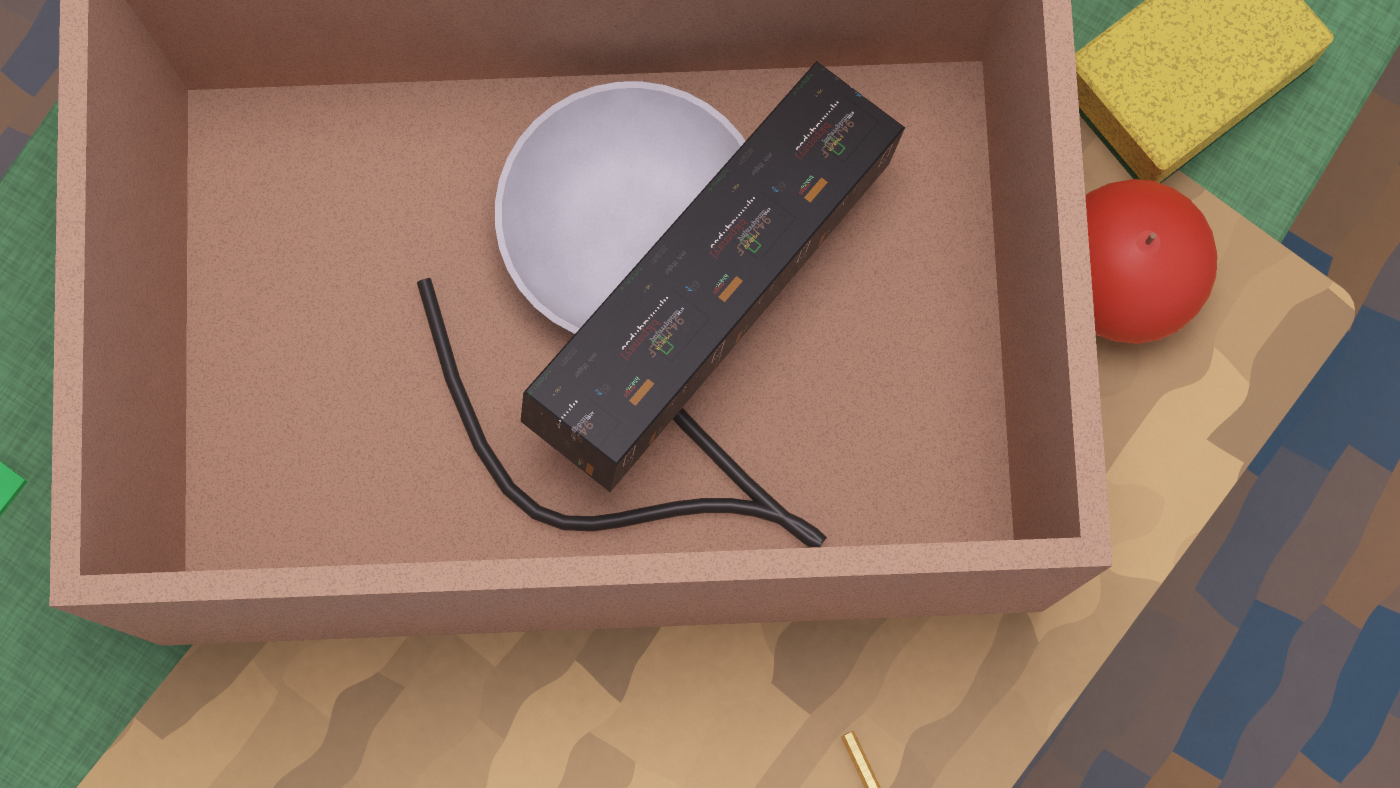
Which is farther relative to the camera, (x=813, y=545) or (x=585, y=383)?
(x=813, y=545)

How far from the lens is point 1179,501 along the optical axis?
981mm

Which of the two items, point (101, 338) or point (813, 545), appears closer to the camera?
point (101, 338)

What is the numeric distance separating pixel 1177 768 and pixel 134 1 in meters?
1.076

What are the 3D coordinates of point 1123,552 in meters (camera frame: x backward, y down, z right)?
(-0.977, 0.069, 0.184)

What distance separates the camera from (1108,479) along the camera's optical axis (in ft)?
3.226

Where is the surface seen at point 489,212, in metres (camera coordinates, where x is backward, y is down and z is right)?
(-1.004, -0.081, -0.094)

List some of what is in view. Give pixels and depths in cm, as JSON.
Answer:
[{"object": "box", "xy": [710, 276], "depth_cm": 91.4}]

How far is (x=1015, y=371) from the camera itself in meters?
0.951

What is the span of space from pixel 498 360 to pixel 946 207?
211 mm

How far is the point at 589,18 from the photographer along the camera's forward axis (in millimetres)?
946

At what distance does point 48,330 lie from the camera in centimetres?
99.9

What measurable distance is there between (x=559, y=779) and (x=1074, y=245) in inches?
12.70

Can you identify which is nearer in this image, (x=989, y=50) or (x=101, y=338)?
(x=101, y=338)

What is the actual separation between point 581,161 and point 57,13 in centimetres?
95.5

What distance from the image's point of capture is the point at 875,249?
3.281 feet

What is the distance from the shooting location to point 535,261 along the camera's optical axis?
983 mm

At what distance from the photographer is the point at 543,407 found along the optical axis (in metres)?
0.888
